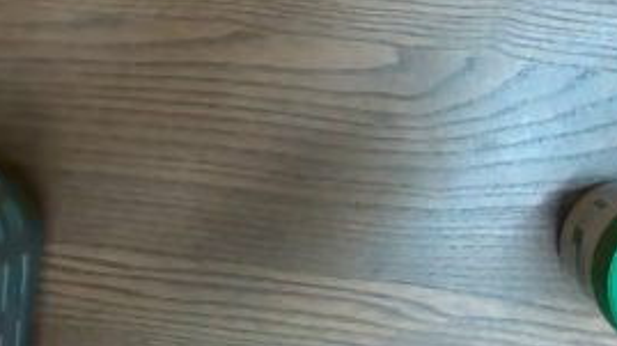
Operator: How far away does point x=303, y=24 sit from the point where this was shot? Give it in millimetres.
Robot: Approximately 385 mm.
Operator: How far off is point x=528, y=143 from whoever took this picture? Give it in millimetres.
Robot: I'd say 379 mm.
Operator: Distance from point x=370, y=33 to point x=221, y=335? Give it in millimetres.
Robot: The distance is about 176 mm.
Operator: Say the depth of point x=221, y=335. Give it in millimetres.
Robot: I'd estimate 406 mm.
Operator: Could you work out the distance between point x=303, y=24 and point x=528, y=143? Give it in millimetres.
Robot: About 132 mm apart.
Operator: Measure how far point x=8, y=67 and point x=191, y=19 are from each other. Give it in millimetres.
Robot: Estimated: 102 mm.
